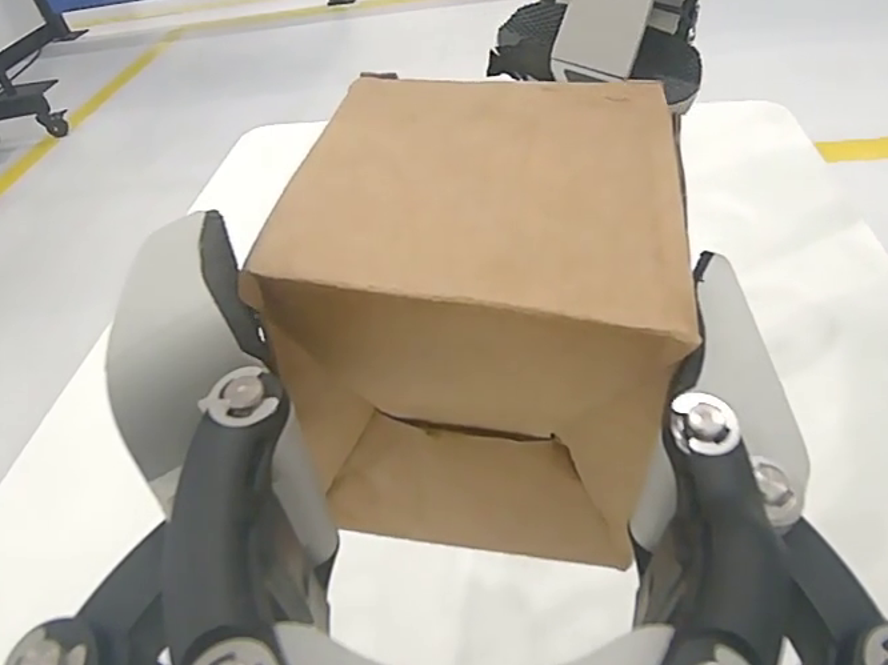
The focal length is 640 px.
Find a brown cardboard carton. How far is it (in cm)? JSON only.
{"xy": [467, 280], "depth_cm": 10.3}
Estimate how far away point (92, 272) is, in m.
1.621
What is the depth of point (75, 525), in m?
0.358
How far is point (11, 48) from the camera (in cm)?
293.0
